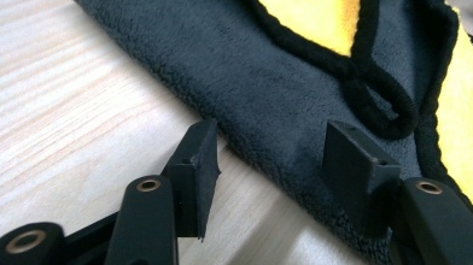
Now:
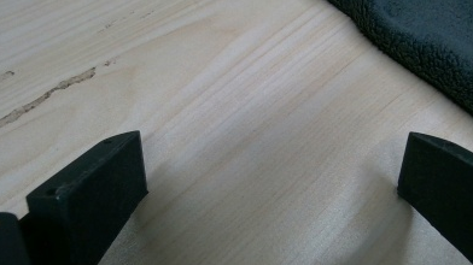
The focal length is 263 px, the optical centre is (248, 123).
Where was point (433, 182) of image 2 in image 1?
on the gripper
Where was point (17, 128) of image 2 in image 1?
out of view
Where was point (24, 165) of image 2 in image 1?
out of view
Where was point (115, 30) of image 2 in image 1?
out of view
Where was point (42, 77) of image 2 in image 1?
out of view
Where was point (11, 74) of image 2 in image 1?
out of view
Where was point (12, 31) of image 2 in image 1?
out of view
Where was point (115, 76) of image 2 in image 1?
out of view
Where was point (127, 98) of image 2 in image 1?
out of view
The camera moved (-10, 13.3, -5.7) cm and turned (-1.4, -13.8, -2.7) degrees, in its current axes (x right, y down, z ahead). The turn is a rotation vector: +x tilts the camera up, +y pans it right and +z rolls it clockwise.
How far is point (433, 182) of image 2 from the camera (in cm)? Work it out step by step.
Same point in image 1: it moves with the camera, so can't triangulate
Estimated depth ≈ 7.2 cm
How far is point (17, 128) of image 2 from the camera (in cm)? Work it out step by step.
Same point in image 1: out of view, so can't triangulate
Estimated depth ≈ 11.1 cm
